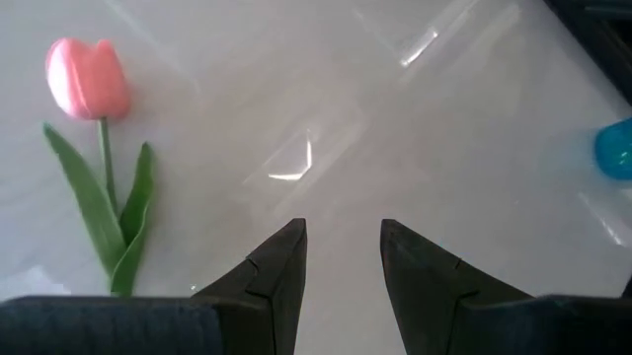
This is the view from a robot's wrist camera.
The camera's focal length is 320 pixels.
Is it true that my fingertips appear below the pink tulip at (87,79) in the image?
Yes
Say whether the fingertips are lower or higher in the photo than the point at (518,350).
Higher
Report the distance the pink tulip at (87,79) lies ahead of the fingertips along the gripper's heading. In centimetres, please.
9.2 cm
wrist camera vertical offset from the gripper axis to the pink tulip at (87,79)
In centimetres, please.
Up 4.8 cm
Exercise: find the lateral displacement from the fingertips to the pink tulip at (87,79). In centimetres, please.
Left 14.2 cm
